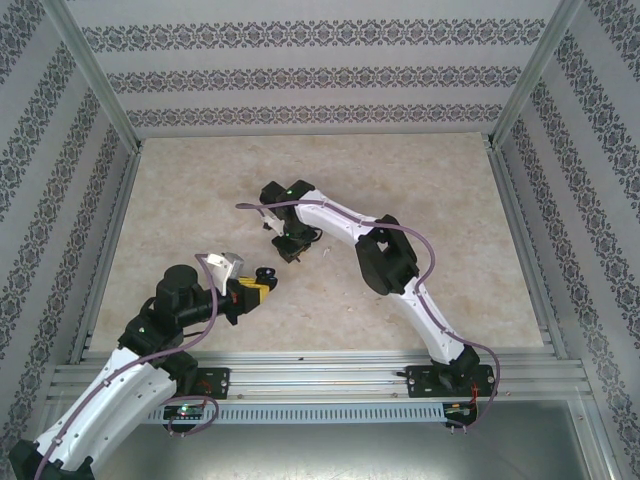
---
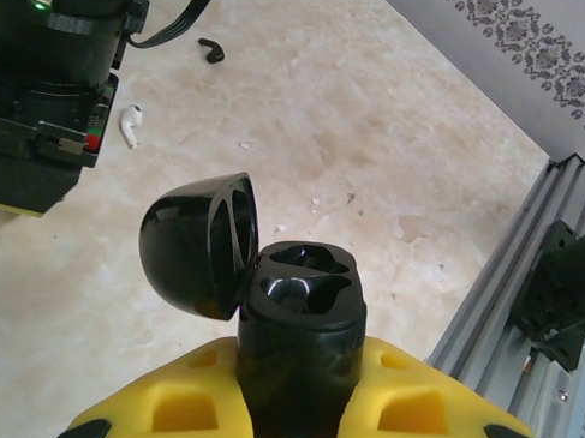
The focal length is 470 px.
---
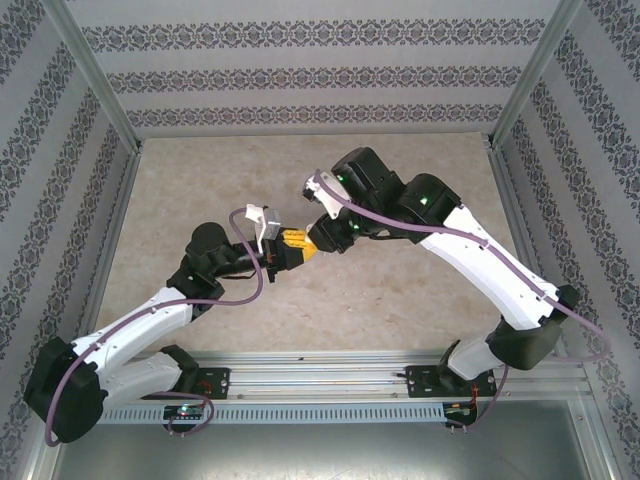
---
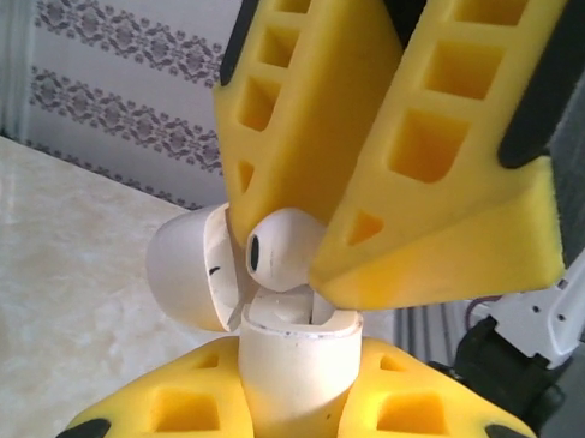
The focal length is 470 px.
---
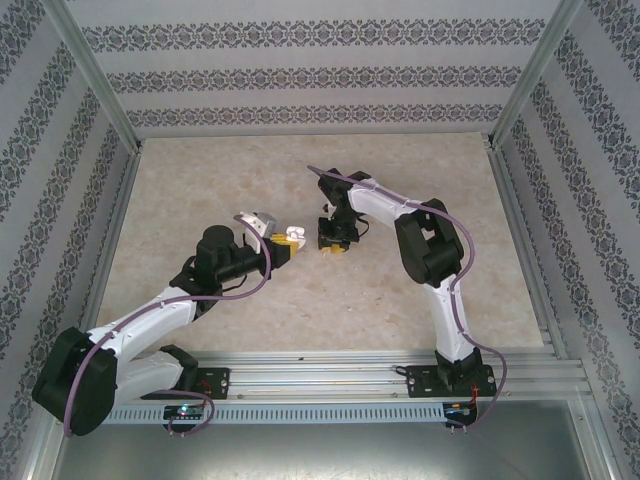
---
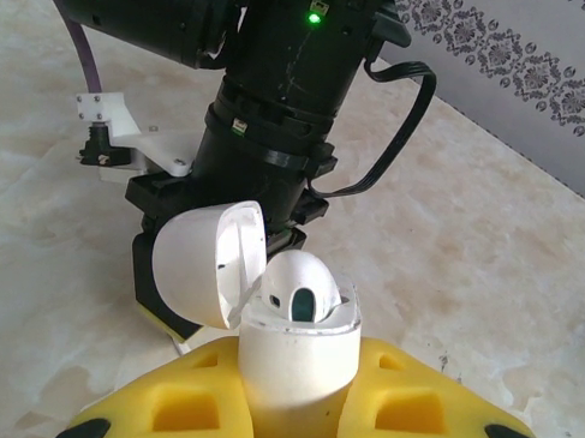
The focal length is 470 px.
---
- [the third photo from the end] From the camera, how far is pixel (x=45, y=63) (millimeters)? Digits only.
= 764
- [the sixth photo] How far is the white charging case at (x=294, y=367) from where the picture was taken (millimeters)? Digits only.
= 72
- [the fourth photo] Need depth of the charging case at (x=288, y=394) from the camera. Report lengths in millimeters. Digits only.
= 72
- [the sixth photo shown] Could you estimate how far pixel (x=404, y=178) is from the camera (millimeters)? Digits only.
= 490
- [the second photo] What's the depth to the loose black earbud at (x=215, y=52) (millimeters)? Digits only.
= 416
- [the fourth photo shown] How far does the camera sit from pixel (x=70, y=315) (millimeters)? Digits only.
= 475
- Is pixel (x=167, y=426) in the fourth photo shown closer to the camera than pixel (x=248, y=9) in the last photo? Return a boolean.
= true
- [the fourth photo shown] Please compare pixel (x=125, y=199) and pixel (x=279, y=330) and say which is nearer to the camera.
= pixel (x=279, y=330)
